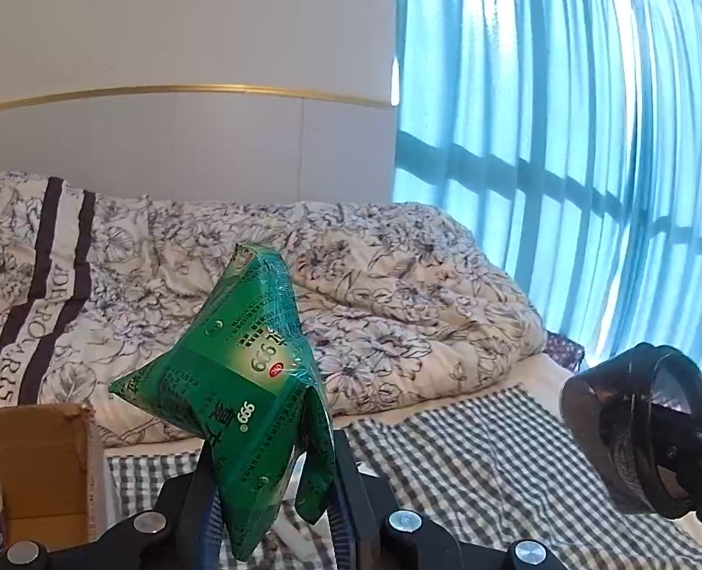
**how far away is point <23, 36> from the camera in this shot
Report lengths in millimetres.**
The depth is 853 millimetres.

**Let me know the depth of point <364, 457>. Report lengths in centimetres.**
It's roughly 51.0 centimetres from the lens.

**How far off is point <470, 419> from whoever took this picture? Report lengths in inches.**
It's roughly 24.3 inches from the lens.

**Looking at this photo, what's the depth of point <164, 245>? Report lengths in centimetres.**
Its depth is about 86.7 centimetres.

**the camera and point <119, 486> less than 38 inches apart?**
Yes

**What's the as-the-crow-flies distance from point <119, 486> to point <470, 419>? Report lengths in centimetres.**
It's about 50.9 centimetres.

